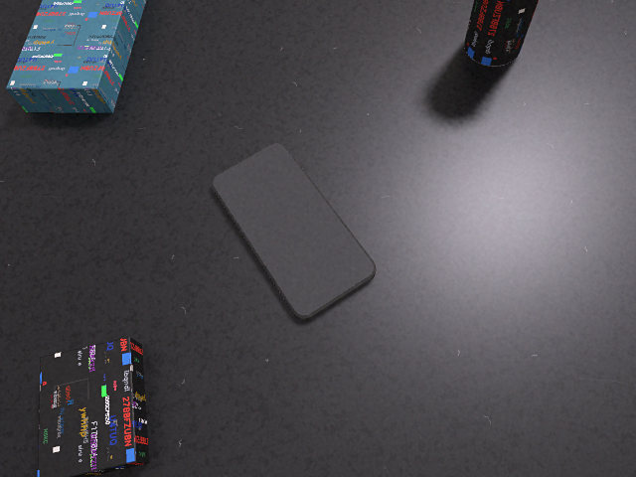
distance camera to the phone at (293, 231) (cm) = 43
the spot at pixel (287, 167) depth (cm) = 46
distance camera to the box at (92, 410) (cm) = 36
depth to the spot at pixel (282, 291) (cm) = 41
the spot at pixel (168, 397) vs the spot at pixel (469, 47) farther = spot at pixel (469, 47)
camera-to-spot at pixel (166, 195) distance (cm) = 47
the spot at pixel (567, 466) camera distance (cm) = 35
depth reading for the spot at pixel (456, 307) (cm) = 40
